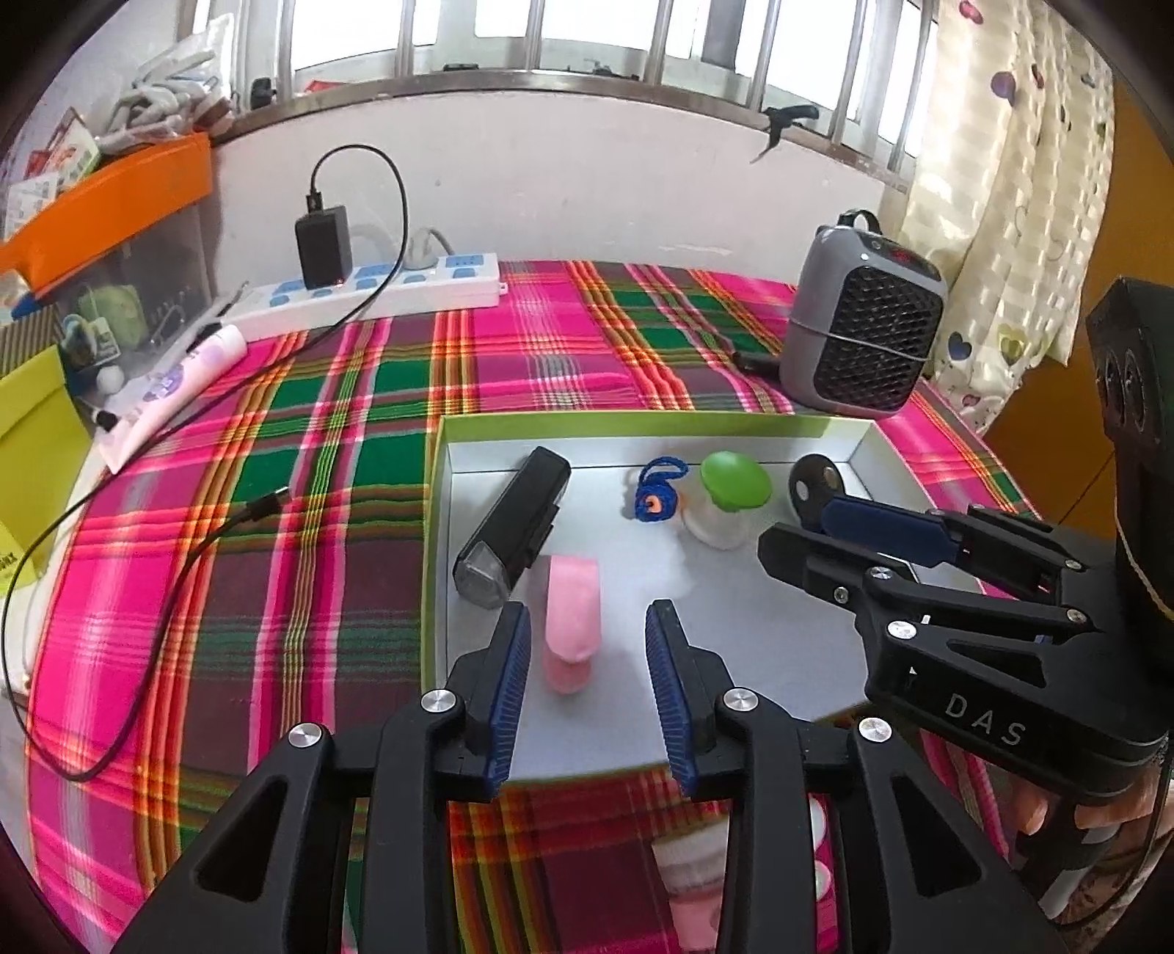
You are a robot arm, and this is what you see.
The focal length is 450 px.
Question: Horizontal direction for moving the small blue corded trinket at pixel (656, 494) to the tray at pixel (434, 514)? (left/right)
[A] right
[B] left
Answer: [B]

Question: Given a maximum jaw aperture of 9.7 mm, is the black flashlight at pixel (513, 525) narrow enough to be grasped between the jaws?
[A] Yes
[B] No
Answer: [B]

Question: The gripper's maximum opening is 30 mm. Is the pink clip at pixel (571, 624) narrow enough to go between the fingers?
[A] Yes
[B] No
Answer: [A]

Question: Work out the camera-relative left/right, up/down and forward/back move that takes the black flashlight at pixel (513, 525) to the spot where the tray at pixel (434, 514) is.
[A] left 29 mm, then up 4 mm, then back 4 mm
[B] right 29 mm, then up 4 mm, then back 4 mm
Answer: [A]

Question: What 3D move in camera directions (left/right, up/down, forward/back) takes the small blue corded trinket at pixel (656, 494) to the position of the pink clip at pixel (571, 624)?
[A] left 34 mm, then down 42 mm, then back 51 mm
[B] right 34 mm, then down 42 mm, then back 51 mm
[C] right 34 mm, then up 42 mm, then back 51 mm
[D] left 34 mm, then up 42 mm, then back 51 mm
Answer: [A]

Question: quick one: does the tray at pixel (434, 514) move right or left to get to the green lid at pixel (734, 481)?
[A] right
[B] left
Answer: [A]

